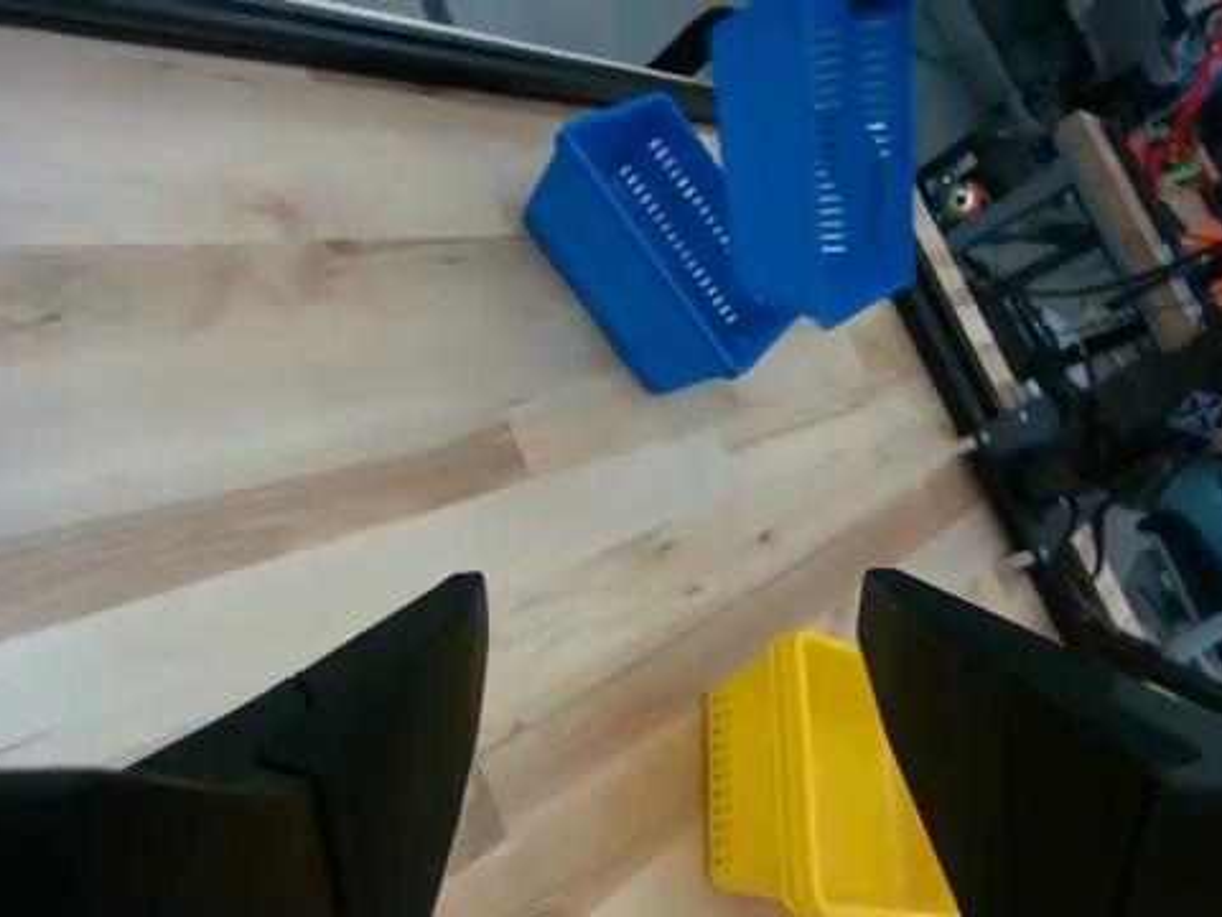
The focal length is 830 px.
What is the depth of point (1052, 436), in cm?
72.5
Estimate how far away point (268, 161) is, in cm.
35.7
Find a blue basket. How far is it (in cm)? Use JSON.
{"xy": [813, 54], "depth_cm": 34.3}
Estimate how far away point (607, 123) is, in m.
0.436
